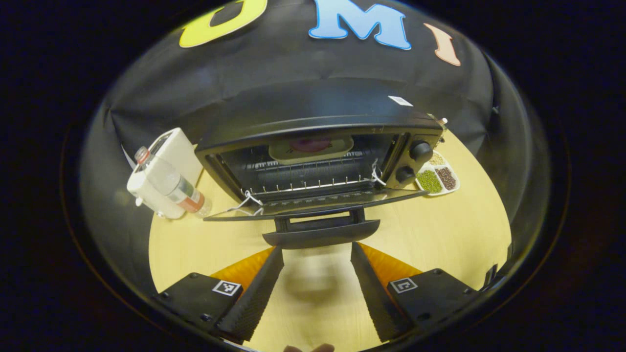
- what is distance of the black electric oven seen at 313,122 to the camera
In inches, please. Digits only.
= 5.8
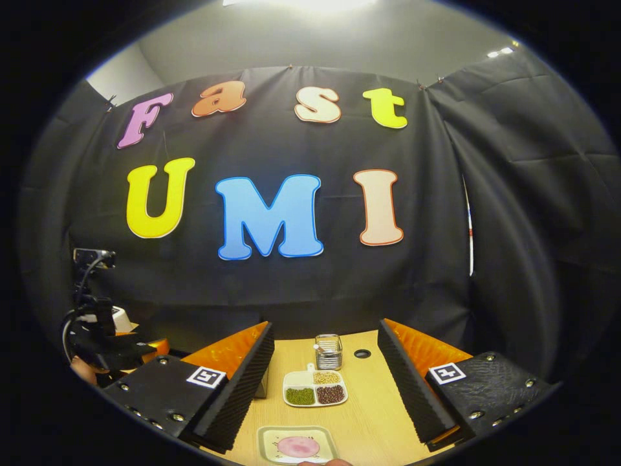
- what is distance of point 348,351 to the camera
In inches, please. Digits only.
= 22.5
